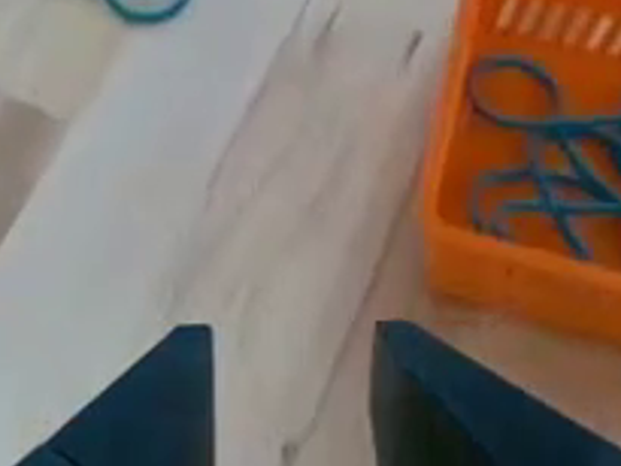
> Checking: how far is the spot at pixel x=322, y=410 from my camera right now? [inches] Round it. Tell me briefly.
It's 10 in away.
> So how far away from us is the spot at pixel x=558, y=167 in this picture? [inches] Round it. Tell me briefly.
It's roughly 12 in from the lens.
> How much distance separates the camera from the spot at pixel x=222, y=292? [inches] Round it. Tell me briefly.
It's 11 in away.
> From the viewpoint of this shot, is the spot at pixel x=598, y=170 under 26 in away?
Yes
> What's the depth to the spot at pixel x=543, y=77? [inches] Round it. Tell me briefly.
Somewhere near 12 in.
> What depth would a depth sensor at the camera report for the spot at pixel x=201, y=7? [inches] Round it. Tell me briefly.
Its depth is about 12 in.
